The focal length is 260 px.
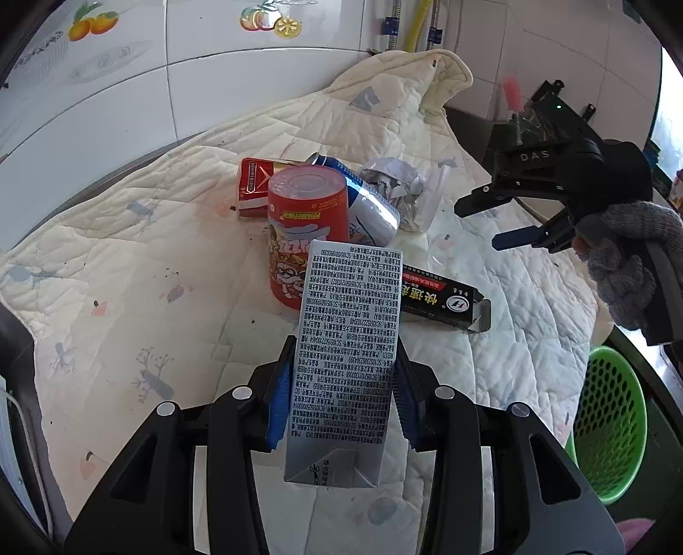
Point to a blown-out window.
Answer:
(668, 107)

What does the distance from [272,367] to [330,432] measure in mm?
34

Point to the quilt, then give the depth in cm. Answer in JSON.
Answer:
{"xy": [128, 265], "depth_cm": 24.0}

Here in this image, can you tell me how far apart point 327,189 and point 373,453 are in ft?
0.502

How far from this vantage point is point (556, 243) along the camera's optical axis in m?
0.199

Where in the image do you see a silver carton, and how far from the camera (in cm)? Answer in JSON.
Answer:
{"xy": [348, 363], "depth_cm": 10.0}

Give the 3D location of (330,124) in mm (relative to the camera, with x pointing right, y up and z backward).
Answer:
(-19, 223, -344)

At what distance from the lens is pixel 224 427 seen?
59 millimetres

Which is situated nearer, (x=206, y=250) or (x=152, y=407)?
(x=152, y=407)

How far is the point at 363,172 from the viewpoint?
323mm

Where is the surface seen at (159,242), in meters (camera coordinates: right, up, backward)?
(-0.226, 0.040, -0.263)

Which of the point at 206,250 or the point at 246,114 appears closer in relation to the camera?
the point at 206,250

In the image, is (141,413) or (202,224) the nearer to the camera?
(141,413)

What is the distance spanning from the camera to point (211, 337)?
0.684 feet

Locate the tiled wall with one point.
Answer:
[128, 86]

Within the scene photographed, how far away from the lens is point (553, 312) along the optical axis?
0.253 m

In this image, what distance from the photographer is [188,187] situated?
270mm

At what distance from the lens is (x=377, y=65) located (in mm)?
323

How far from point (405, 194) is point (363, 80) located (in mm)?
210

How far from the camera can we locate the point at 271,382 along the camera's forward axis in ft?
0.268

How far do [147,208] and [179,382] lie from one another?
0.204 m
